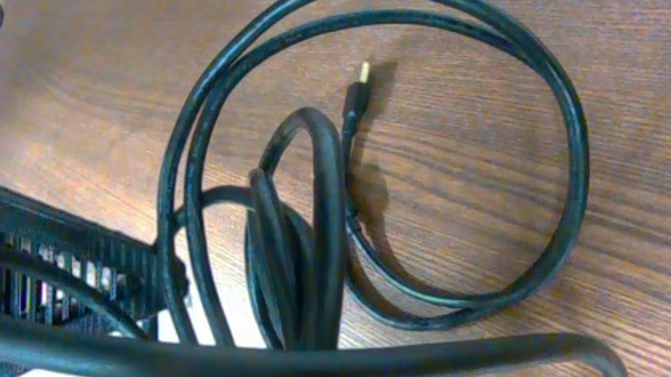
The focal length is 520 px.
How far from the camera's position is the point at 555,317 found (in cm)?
20.4

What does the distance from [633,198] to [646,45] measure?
0.066 meters

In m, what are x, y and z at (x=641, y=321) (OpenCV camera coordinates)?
(0.109, 0.048, 0.187)

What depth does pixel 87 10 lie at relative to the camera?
58.1cm

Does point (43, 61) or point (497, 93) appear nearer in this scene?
point (497, 93)

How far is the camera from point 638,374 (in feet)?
0.599

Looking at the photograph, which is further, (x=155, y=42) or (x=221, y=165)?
(x=155, y=42)

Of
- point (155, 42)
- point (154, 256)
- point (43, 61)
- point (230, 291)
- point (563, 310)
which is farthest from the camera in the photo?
point (43, 61)

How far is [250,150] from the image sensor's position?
1.116 feet

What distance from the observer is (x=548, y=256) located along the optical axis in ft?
0.679

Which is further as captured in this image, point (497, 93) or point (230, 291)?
point (230, 291)

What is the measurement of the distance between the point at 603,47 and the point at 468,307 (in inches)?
4.96

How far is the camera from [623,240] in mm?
199

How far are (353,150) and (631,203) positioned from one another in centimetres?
13.8

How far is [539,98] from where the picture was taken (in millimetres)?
237

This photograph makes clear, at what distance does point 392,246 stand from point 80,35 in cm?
48.2

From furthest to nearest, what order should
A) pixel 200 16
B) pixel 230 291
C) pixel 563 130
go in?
pixel 200 16
pixel 230 291
pixel 563 130

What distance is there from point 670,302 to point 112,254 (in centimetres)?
19.2

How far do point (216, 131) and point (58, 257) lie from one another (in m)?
0.223

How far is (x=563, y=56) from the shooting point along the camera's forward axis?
9.35 inches

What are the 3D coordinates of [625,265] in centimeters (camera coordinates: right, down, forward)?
(10.8, 2.9, 19.6)

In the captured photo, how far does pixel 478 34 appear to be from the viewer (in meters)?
0.261

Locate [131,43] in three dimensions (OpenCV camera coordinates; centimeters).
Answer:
(-19.4, -13.7, 48.9)
